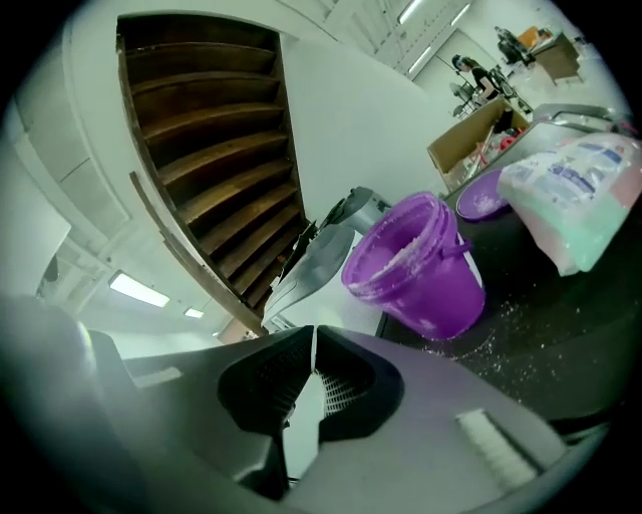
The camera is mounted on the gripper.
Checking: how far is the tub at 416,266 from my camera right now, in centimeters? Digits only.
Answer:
12.7
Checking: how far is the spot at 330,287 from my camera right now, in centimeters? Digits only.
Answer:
46.6
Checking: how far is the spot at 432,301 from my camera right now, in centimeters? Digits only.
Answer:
13.7
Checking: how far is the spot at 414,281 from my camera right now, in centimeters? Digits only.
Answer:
13.3
